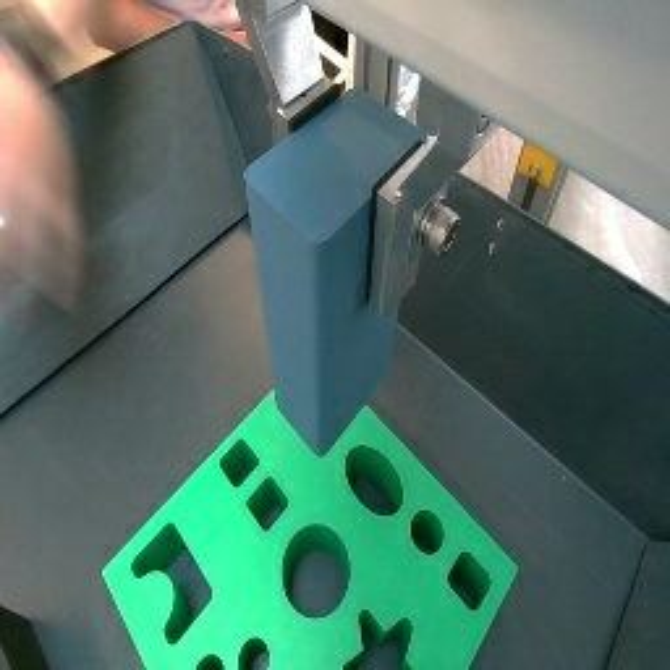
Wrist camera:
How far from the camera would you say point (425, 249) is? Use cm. 42.1 cm
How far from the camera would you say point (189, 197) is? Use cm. 53.9 cm
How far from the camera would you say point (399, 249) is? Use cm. 11.9 cm
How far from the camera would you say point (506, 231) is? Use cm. 35.4 cm
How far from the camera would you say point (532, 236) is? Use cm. 34.1 cm
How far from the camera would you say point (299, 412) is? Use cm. 17.0 cm
